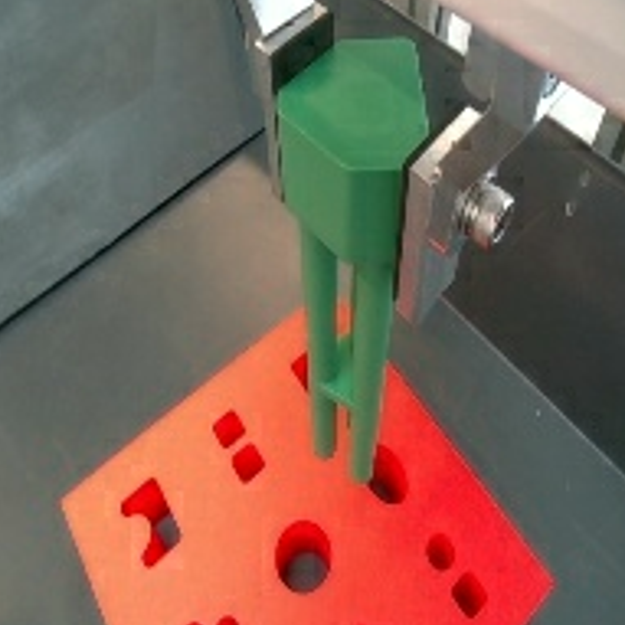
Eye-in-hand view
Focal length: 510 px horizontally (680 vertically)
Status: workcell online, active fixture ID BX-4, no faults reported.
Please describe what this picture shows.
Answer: A metal gripper holds a green part with two long prongs above a red board with variously shaped holes, which rests on a grey surface.
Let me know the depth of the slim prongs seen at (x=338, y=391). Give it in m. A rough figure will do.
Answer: 0.20
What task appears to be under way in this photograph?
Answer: The gripper appears to be positioning a pronged part over a board with holes, seemingly in order to insert it.
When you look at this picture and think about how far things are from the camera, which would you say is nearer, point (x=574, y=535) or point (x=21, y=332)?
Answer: point (x=574, y=535)
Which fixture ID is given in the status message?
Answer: The active fixture ID is BX-4.
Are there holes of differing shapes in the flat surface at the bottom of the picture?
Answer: Yes, that surface contains holes of several different shapes.
